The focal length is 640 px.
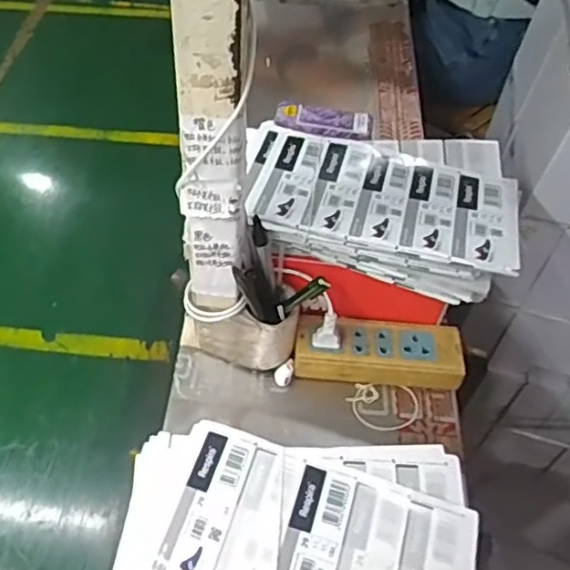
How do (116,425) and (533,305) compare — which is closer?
(116,425)

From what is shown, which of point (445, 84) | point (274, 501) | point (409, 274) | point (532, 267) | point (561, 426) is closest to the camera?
point (274, 501)

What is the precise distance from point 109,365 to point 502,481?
702mm

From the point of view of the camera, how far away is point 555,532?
112.4cm

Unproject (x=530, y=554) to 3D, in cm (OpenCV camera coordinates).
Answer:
(44.5, 49.3, 122.8)

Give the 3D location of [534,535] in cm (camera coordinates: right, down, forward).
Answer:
(42.8, 43.4, 116.2)

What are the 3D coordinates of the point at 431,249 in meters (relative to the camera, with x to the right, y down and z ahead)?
(0.121, -0.030, 0.549)

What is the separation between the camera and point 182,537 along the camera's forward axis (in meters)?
0.48

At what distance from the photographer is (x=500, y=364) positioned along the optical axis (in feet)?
2.88

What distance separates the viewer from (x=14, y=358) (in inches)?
25.08

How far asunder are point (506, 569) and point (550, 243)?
0.78 metres

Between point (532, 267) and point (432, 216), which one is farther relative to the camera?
point (532, 267)

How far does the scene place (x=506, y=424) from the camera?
0.95 m

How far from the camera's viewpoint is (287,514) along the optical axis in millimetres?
509

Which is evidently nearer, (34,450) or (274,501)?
(274,501)

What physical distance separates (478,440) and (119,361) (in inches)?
23.12

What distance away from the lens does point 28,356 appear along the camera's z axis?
25.21 inches

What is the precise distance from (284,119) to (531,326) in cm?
39.7

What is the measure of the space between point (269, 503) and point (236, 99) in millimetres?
312

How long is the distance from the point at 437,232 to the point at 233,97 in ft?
0.81

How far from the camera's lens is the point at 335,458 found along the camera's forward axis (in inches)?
21.45

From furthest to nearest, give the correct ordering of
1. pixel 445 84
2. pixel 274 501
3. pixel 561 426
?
1. pixel 445 84
2. pixel 561 426
3. pixel 274 501

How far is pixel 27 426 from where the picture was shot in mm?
592
